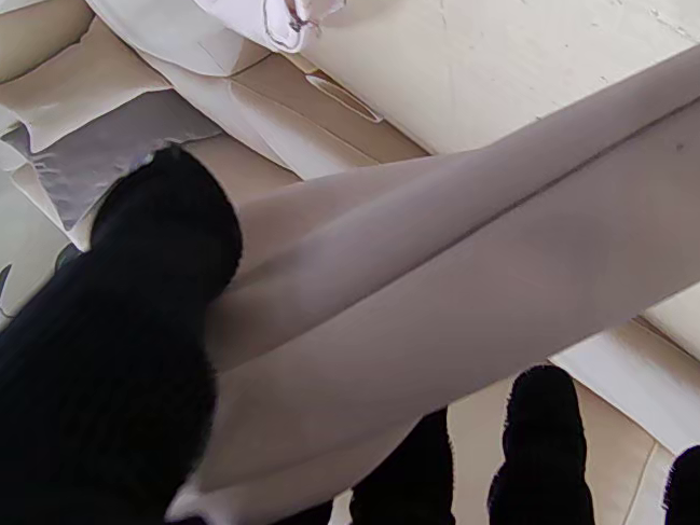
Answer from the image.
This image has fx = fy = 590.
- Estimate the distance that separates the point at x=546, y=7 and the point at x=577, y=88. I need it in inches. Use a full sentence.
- As the crow flies, the point at x=546, y=7 to the point at x=577, y=88 is 2.0 in.
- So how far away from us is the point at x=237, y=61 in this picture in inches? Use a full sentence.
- The point at x=237, y=61 has a depth from the camera of 31.0 in.
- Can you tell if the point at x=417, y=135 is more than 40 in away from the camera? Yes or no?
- no
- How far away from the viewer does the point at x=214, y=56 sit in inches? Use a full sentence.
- The camera sees the point at x=214, y=56 at a depth of 32.0 in.
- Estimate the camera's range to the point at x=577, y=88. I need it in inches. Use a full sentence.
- The picture puts the point at x=577, y=88 at a depth of 12.2 in.
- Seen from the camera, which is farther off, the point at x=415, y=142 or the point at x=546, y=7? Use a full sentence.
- Between the point at x=415, y=142 and the point at x=546, y=7, the one lying at greater depth is the point at x=415, y=142.
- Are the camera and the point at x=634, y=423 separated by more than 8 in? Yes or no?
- yes
